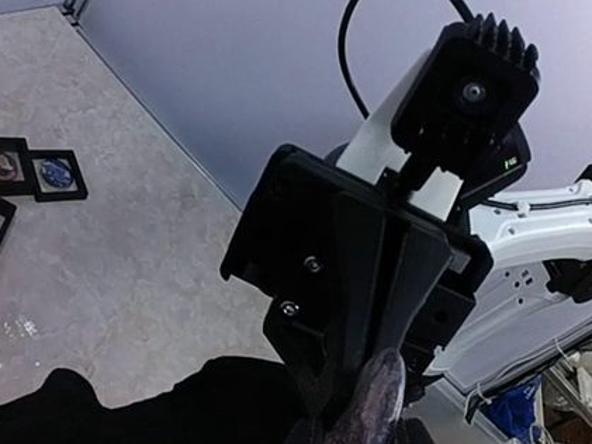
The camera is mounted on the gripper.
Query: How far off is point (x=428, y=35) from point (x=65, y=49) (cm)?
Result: 54.9
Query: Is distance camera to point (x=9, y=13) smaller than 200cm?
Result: yep
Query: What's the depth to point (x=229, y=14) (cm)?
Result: 70.5
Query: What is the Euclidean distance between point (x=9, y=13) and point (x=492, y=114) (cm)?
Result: 76.8
